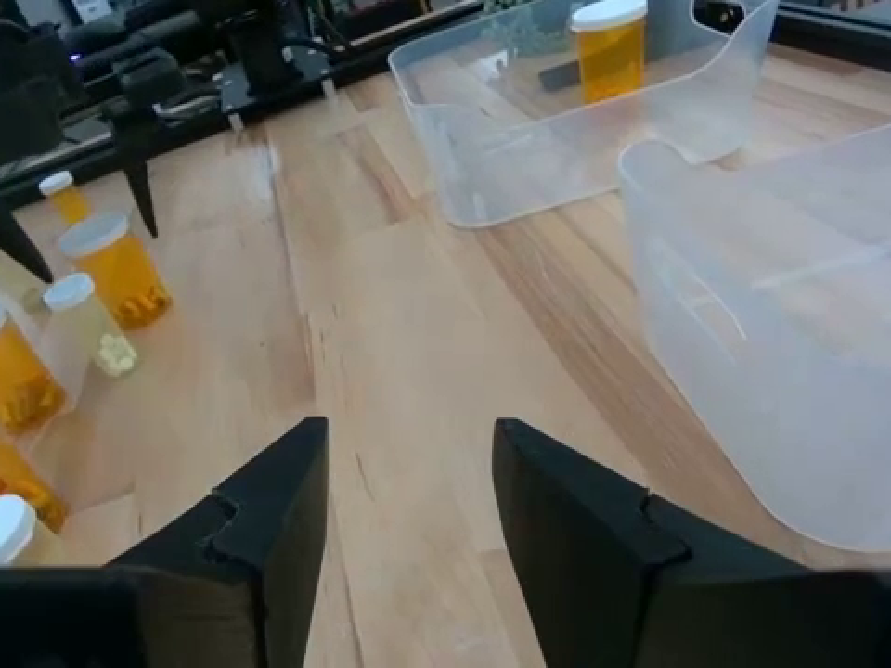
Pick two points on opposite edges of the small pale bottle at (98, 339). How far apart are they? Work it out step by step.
Physical span ≈ 6.4 cm
Endpoints: (62, 281), (120, 375)
Span in pixels = sqrt((120 - 62)^2 + (375 - 281)^2) = 110 px
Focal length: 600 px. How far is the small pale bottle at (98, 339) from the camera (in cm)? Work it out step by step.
Depth = focal length * physical span / span in pixels = 600 * 6.4 / 110 = 34.9 cm
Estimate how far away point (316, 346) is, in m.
0.324
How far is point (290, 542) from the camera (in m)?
0.069
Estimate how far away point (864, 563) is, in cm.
17.1
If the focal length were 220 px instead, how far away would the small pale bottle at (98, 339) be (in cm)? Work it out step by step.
Depth = focal length * physical span / span in pixels = 220 * 6.4 / 110 = 12.8 cm
